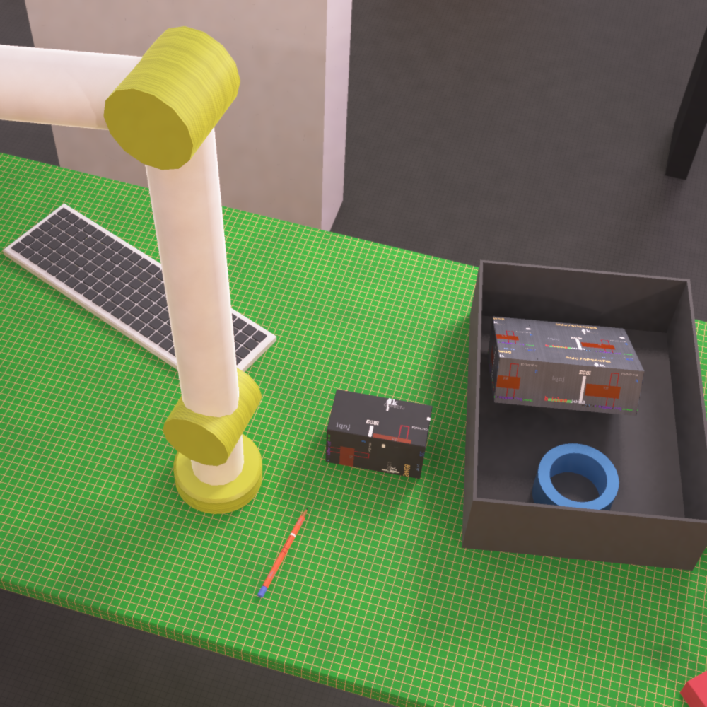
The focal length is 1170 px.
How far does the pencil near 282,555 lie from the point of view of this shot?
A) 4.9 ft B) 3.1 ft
A
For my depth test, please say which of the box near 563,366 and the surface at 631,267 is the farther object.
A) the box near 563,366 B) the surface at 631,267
B
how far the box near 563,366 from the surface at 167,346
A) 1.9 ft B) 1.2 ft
A
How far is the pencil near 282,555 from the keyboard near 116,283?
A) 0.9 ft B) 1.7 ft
B
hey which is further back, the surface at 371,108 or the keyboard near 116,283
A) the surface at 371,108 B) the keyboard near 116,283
A
